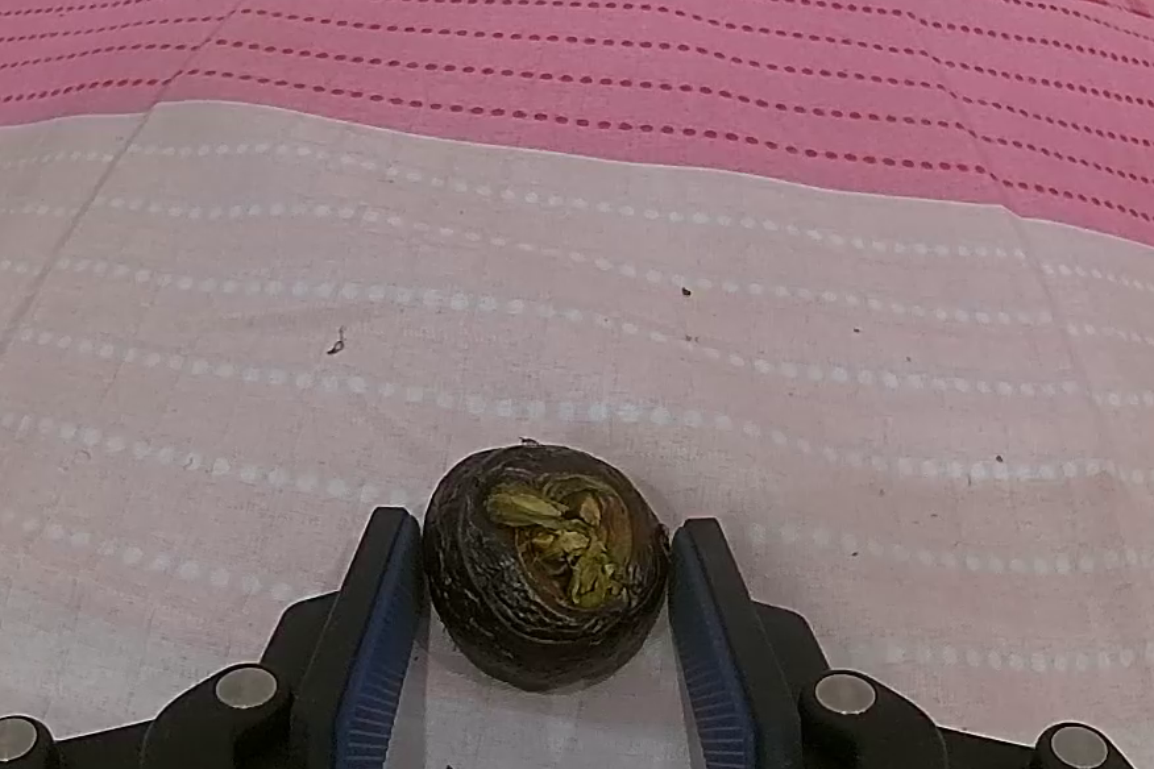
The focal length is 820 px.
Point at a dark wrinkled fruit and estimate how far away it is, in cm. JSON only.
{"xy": [540, 549], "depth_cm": 10.9}
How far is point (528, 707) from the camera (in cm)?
11.3
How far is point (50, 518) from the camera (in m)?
0.125
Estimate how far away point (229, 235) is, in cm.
17.1
